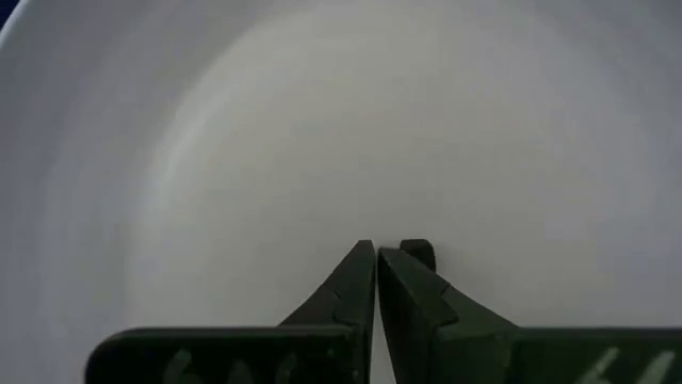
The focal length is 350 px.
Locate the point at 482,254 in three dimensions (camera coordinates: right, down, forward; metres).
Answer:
(0.050, 0.022, 0.126)

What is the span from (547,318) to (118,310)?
17.1cm

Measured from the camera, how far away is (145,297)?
0.486 ft

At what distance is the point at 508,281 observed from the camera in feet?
0.405

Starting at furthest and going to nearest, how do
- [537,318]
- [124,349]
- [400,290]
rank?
[537,318] > [400,290] > [124,349]

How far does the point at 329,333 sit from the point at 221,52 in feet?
0.470

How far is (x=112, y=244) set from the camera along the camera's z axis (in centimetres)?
14.9

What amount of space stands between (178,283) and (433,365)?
0.123m

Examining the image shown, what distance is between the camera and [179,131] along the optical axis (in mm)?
150

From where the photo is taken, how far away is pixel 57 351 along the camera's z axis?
0.467 feet

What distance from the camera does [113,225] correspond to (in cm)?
14.9

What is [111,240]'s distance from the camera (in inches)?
5.85

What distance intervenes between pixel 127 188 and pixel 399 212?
11.8 centimetres

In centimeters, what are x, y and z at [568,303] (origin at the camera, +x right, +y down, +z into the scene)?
(7.7, 3.7, 11.7)

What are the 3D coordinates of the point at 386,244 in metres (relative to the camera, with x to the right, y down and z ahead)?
(0.016, 0.019, 0.132)

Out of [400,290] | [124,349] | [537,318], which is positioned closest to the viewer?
[124,349]

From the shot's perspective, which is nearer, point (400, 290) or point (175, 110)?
point (400, 290)

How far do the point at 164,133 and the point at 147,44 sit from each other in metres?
0.037

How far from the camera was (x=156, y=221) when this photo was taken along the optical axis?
149 mm

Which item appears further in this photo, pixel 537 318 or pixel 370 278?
pixel 537 318

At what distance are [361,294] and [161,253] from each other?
4.51 inches

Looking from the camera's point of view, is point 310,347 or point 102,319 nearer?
point 310,347

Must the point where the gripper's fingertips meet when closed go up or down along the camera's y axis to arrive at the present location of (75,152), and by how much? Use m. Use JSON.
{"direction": "up", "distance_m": 0.037}

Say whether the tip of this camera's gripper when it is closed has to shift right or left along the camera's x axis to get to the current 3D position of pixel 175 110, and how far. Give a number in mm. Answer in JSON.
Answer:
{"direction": "left", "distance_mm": 83}

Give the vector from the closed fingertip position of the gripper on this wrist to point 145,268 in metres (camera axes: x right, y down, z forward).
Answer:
(-0.096, 0.013, 0.039)

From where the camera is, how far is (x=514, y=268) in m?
0.123

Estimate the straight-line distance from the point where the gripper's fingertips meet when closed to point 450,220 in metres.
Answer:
0.036
